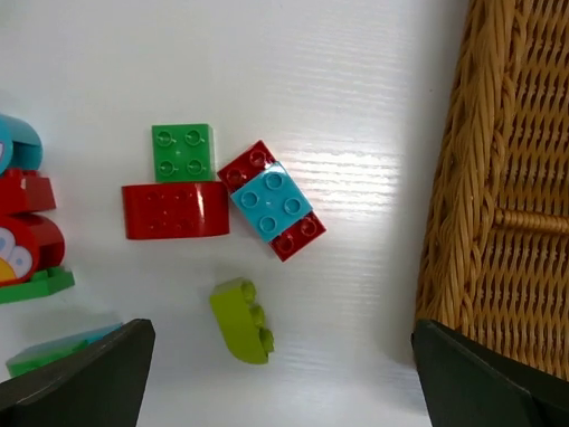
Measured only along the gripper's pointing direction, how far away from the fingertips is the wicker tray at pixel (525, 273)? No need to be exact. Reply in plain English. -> 9 cm from the fingertips.
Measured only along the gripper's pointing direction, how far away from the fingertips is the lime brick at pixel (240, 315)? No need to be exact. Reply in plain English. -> 6 cm from the fingertips.
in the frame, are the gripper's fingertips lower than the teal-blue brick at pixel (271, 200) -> Yes.
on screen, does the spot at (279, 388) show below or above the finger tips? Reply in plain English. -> In the picture, the spot at (279, 388) is below the finger tips.
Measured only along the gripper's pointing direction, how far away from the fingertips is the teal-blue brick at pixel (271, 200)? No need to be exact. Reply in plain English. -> 9 cm from the fingertips.
